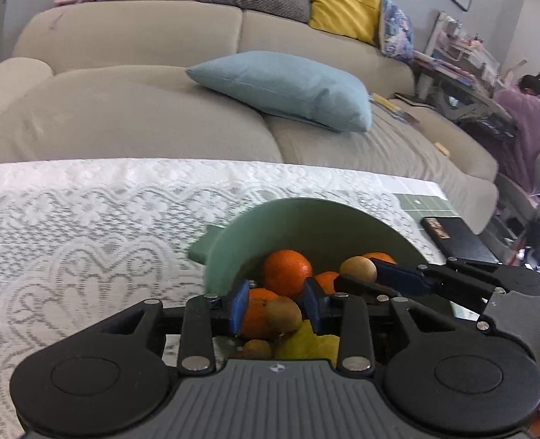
Tell me the distance between the camera and the point at 176,263. Give it in centimetres. Leave out the unit.
=> 25
Depth of the point at 362,198 minus depth of the point at 76,369 (centimetres)? Leave out the unit.
=> 38
More than 100 cm between the camera and the point at 392,169?
=> no
Figure out whether the point at 158,405 or the point at 303,143 is nearer the camera.
=> point at 158,405
I'd like the distance from the camera to the point at 405,78. Give it in centimetres. Leave out the unit.
=> 120
What's the as-the-crow-flies distance from the point at 405,78 to the point at 158,405 (centimetres)? Leave out the unit.
=> 159
